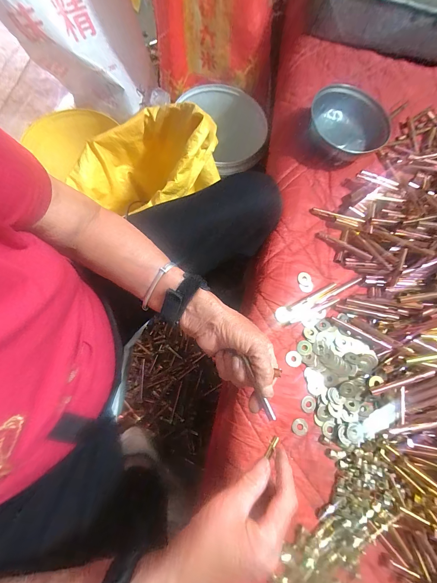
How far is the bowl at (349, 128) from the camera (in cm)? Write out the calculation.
Opposite edges: (308, 126), (390, 126)
True size ≈ 14.8 cm
Size in pixels = 390 - 308 = 82 px
Focal length ≈ 260 px
Distance = focal length × true size / size in pixels = 260 × 14.8 / 82 = 46.9 cm
